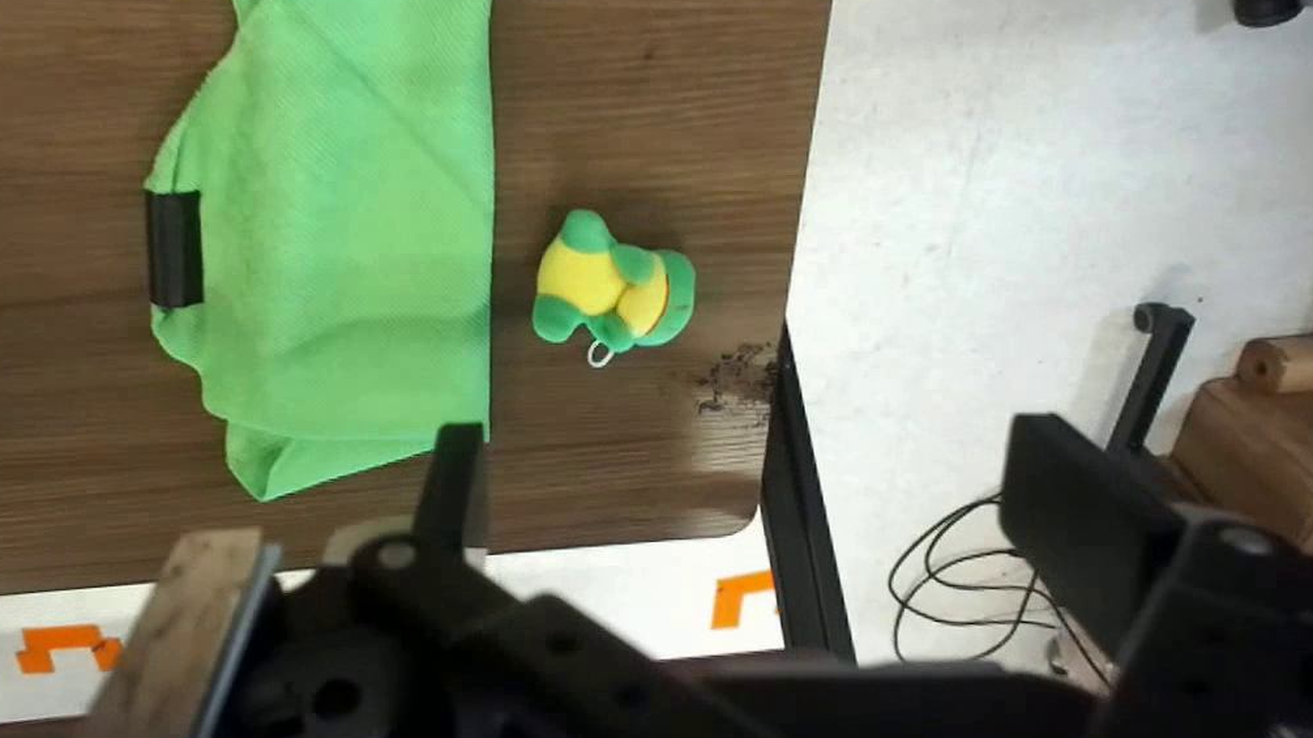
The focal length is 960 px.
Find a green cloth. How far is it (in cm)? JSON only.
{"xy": [351, 216], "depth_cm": 35.8}
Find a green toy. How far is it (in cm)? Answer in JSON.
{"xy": [616, 284], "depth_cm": 37.9}
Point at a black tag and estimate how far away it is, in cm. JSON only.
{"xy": [172, 248], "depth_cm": 36.6}
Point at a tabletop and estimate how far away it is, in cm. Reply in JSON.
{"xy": [664, 46], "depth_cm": 35.6}
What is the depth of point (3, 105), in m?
0.34
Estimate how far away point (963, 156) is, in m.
1.22
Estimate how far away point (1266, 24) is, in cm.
114.1
